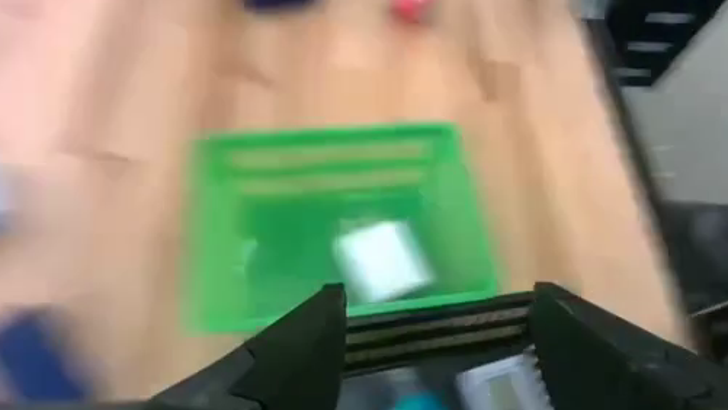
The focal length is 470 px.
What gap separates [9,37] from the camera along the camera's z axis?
0.361 metres

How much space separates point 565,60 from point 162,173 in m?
0.334

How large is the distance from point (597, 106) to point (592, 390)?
356 millimetres

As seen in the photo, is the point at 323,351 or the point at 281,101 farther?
the point at 281,101

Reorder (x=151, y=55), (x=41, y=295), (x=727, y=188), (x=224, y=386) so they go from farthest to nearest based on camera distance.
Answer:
(x=727, y=188), (x=151, y=55), (x=41, y=295), (x=224, y=386)

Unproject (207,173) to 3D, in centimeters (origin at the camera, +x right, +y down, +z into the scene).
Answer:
(-8.3, -1.7, 26.0)

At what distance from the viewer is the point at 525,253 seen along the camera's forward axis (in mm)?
303

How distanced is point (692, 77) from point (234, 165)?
180.9 cm

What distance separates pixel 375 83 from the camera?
14.48 inches

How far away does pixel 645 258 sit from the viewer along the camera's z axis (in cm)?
30.8

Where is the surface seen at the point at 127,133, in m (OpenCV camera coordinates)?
(-0.158, -0.048, 0.328)

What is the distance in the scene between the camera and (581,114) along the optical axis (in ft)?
1.213

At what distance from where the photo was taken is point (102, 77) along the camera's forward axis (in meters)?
0.349

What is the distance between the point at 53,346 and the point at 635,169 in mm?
391

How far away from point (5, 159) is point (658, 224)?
43.9 centimetres

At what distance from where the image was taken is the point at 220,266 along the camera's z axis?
259 millimetres

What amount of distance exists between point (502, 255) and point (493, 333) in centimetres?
6.7

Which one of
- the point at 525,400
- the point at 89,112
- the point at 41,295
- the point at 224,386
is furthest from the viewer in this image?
the point at 89,112

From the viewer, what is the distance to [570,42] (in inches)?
16.21

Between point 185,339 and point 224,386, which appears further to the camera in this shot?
point 185,339

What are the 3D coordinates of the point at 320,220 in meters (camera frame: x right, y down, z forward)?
(-0.027, 0.010, 0.302)

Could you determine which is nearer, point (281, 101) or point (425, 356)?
point (425, 356)

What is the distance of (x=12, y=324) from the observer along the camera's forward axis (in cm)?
24.6
